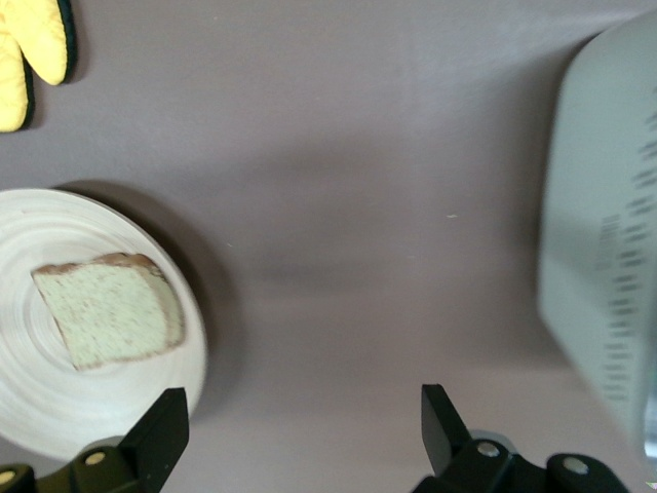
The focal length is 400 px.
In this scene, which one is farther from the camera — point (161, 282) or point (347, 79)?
point (161, 282)

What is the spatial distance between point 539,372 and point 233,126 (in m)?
0.361

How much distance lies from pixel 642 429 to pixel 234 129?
0.339m

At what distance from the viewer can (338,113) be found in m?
0.328

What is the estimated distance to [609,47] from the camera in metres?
0.226

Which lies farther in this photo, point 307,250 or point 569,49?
point 307,250

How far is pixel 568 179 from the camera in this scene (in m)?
0.269

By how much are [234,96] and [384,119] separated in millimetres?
129

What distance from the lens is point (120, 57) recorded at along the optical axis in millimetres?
341

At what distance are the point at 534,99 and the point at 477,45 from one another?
0.060 metres

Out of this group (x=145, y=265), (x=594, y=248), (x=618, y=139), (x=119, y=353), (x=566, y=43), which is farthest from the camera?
(x=119, y=353)

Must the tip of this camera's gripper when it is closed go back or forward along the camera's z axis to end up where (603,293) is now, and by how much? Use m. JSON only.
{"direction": "forward", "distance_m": 0.052}

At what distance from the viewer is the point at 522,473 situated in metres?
0.100

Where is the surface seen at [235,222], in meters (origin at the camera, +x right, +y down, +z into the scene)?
(-0.090, -0.024, 0.373)

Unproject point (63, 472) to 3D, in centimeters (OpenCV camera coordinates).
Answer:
(-7.0, 5.8, 10.2)

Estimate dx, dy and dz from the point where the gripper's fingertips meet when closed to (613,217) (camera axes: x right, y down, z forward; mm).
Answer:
(157, -76, 41)

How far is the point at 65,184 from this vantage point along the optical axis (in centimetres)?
39.0

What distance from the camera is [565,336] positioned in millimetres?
275

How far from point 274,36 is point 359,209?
0.157 m

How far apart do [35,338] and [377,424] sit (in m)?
0.392

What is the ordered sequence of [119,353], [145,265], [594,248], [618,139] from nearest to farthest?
[618,139], [594,248], [145,265], [119,353]

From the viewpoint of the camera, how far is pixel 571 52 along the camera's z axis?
29.0cm

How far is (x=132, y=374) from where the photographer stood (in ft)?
1.432

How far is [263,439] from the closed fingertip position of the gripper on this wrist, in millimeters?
336

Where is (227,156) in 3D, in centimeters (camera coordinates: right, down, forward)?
(-9.3, -8.2, 35.5)

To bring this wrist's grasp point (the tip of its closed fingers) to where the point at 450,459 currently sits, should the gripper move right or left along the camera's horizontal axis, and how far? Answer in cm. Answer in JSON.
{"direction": "right", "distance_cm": 4.5}

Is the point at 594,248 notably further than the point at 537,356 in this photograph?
No
